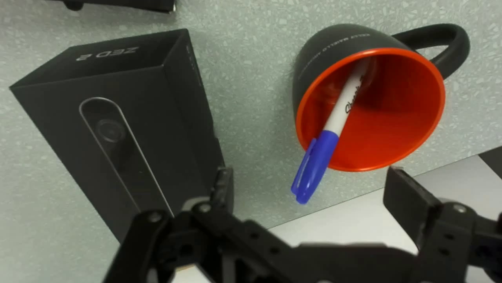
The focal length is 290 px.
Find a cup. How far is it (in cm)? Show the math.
Position in the image: (398, 105)
Edges: (381, 32), (381, 167)
Apparent size = 167 − 32 = 135 px
True size ≈ 8.7 cm
Distance from the camera = focal length × true size ÷ apparent size = 290 × 8.7 ÷ 135 = 18.7 cm
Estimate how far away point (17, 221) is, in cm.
38.1
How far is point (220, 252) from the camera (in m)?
0.099
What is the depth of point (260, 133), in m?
0.293
